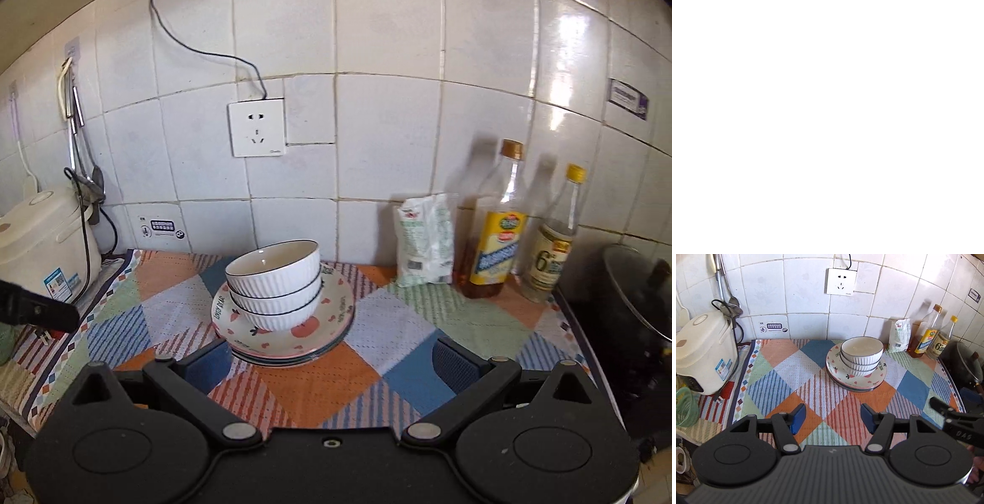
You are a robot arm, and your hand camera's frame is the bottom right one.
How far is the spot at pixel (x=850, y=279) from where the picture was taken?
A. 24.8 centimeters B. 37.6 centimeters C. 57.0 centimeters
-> B
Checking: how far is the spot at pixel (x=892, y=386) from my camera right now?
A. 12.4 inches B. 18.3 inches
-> B
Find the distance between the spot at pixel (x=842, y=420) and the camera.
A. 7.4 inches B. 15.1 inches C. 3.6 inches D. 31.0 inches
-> B
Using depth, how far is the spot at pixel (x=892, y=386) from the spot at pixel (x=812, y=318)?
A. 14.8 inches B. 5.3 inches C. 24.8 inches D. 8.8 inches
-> A
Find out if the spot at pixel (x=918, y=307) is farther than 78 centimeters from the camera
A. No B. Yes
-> A
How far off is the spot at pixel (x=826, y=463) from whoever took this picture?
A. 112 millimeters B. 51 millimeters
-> B
